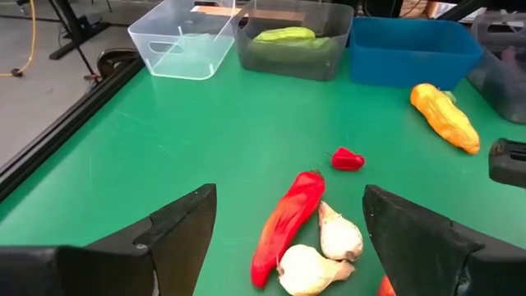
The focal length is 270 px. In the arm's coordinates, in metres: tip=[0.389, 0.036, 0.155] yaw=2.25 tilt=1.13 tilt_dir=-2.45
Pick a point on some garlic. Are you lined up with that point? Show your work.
Garlic: pixel (339, 233)
Spot straight below the gripper: below the image
Error right in the image ≈ 0.052 m
Error up in the image ≈ 0.052 m
Image right, in the arm's axes = (cos(yaw), sin(yaw)) = (cos(2.25), sin(2.25)) = (-0.628, 0.778)
Image up, in the arm's axes = (-sin(yaw), cos(yaw)) = (-0.778, -0.628)
Move = error right × image right + error up × image up = 0.052 × (-0.628, 0.778) + 0.052 × (-0.778, -0.628) = (-0.073, 0.008) m
Target = tip + move = (0.389, 0.036) + (-0.073, 0.008) = (0.316, 0.044) m
Length of the move = √((-0.073)² + 0.008²) = 0.073 m
Lined up (within 0.02 m)? 0.073 ≥ 0.02, so no
